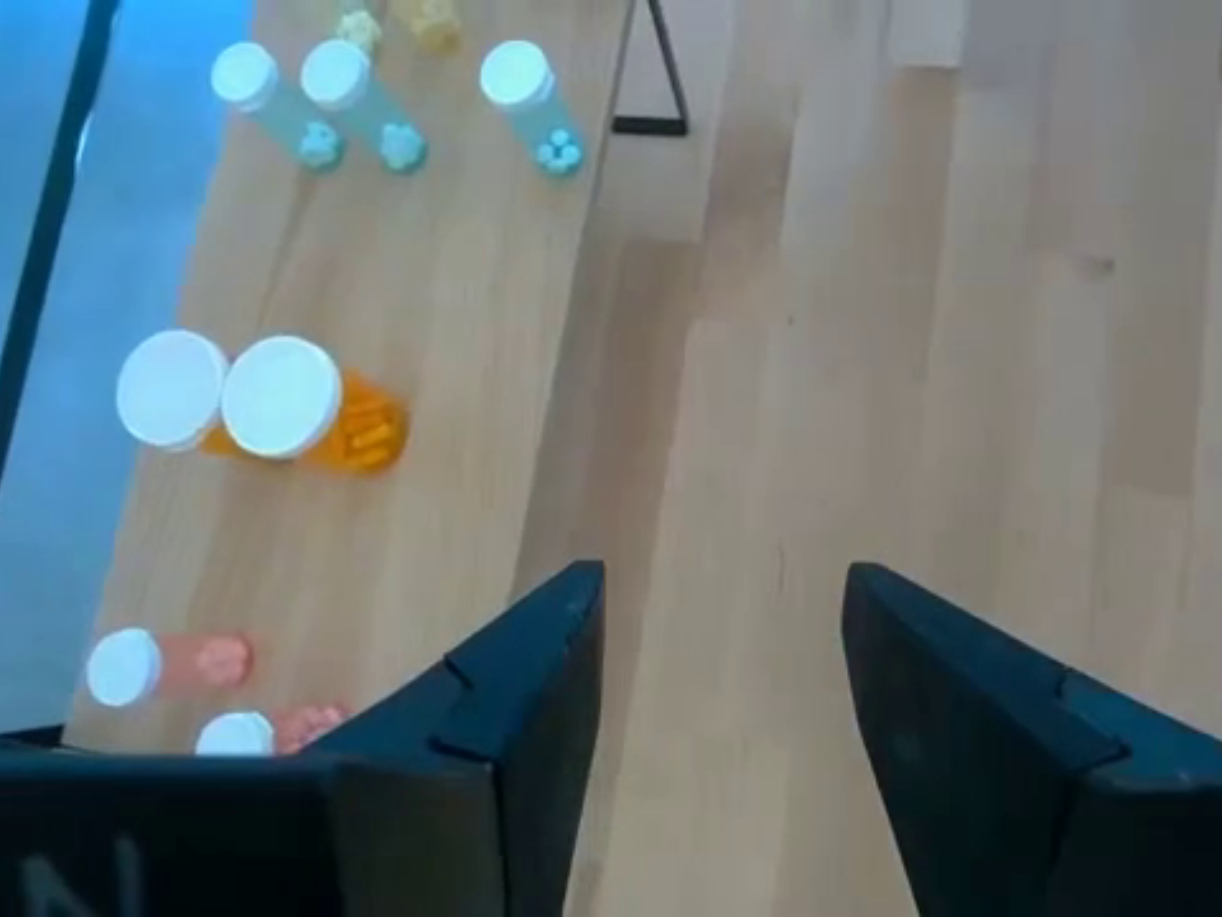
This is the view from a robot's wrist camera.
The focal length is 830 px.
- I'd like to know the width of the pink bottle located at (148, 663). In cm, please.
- 2.4 cm
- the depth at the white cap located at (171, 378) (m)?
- 0.313 m
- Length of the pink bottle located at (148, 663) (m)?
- 0.061 m
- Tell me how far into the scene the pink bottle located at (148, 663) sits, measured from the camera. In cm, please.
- 30.2 cm
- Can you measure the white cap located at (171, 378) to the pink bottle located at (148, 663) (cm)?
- 10.7 cm
